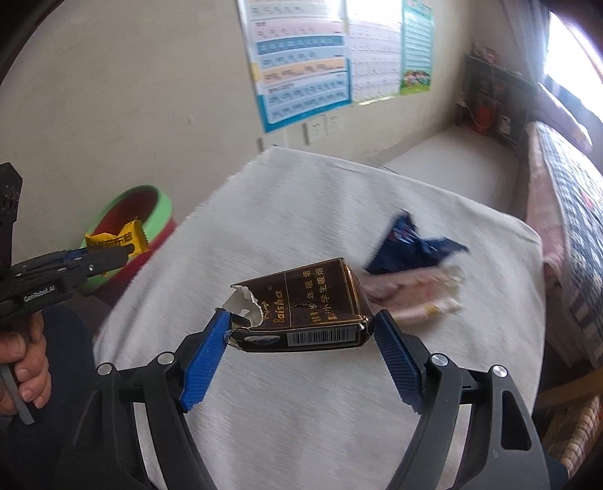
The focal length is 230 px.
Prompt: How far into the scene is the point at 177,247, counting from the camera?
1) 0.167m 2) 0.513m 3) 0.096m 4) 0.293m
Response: 4

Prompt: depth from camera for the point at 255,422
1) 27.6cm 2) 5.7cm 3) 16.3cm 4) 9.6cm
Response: 3

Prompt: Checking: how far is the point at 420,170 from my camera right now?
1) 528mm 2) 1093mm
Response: 2

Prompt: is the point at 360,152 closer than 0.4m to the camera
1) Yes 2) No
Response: 2

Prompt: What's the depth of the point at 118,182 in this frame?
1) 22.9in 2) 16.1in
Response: 2

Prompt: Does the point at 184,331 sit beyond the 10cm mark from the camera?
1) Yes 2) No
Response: 1

